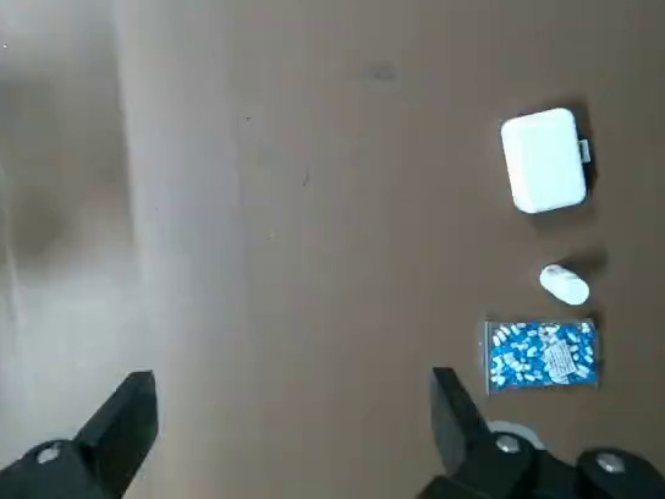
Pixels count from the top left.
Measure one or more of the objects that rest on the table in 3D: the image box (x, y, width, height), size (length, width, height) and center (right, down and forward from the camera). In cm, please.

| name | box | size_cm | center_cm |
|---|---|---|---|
| white plastic box | [501, 108, 86, 106] | [10.8, 7.7, 3.3] | [23.5, -9.9, 53.1] |
| white round object | [539, 264, 51, 42] | [3.3, 3.1, 6.0] | [26.1, 3.8, 54.7] |

